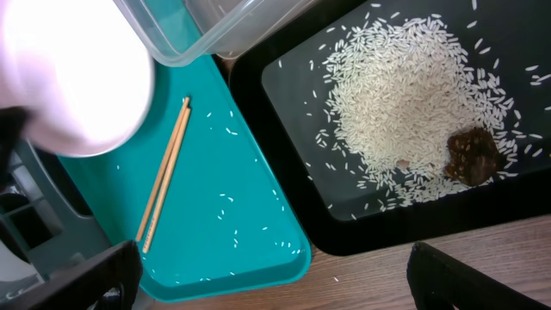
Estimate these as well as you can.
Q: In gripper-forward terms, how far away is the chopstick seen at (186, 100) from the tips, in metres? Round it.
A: 0.21 m
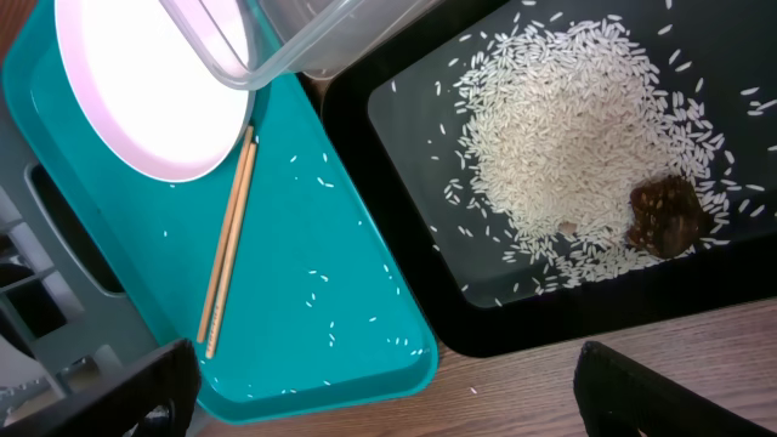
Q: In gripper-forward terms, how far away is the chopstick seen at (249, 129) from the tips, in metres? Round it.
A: 0.22 m
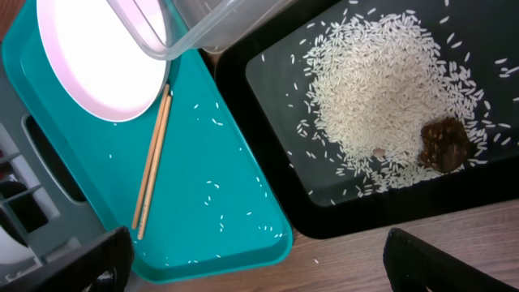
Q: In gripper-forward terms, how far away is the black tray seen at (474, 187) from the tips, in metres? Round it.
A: 0.10 m
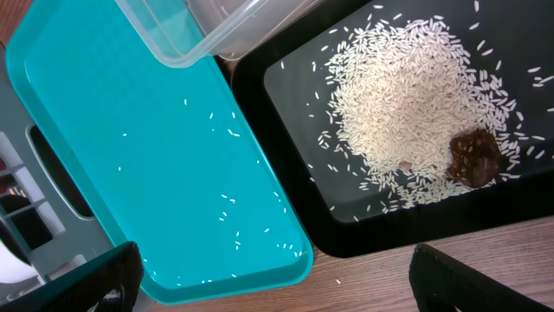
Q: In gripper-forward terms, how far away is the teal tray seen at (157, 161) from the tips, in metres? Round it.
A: 0.23 m
